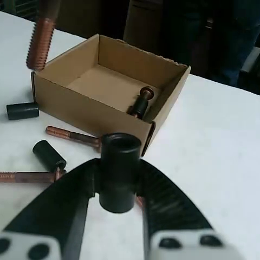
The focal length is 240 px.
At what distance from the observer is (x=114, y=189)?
12.5 centimetres

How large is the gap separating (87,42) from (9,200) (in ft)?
0.785

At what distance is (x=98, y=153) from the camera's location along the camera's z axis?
0.273 meters

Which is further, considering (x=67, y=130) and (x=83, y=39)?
(x=83, y=39)

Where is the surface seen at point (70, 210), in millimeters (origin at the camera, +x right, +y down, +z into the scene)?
(-23, 31, 92)

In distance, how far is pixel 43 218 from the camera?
8.6cm

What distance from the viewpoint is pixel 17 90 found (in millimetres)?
329

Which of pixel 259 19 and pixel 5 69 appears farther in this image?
pixel 259 19

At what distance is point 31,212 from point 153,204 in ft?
0.153

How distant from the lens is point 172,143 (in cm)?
30.8

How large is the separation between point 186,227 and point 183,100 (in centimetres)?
31.5

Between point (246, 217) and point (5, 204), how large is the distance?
22.9cm

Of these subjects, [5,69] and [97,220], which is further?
[5,69]

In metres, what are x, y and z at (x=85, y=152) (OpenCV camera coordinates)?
(-0.049, 0.025, 0.271)

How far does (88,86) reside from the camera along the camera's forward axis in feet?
1.178

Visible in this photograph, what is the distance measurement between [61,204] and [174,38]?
83.2 centimetres

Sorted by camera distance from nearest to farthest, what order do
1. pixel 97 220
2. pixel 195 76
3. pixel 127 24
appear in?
pixel 97 220, pixel 195 76, pixel 127 24

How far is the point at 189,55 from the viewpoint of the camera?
2.907 ft

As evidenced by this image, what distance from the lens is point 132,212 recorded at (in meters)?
0.230

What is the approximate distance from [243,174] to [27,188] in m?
0.238

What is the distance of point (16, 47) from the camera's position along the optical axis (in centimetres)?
41.1

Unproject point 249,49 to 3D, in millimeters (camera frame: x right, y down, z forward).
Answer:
(408, -272, 848)

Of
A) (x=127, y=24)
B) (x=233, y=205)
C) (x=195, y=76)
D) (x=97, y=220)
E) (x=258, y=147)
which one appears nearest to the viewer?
(x=97, y=220)
